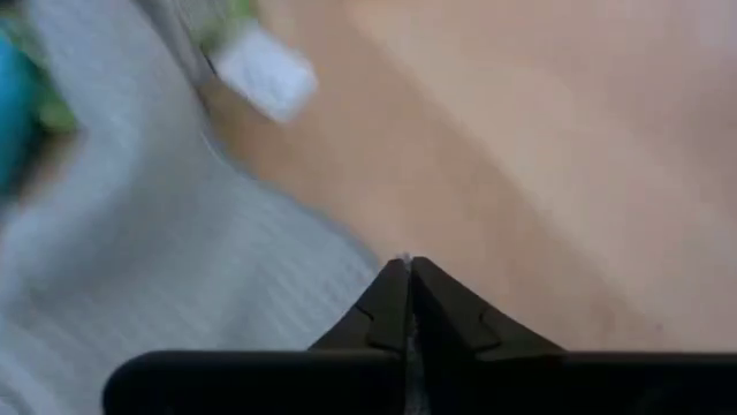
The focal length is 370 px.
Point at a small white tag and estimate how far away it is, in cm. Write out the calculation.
Position in the image: (261, 68)
Edge pixels: (245, 97), (286, 47)
Size in the image = sqrt((286 - 245)^2 + (97 - 47)^2) = 65 px
True size: about 4.0 cm
Depth = focal length * true size / size in the image = 370 * 4.0 / 65 = 22.8 cm
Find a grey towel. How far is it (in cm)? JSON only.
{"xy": [165, 257], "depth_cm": 17.3}
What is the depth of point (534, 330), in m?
0.121
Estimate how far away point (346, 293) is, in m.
0.144
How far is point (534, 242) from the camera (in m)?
0.133
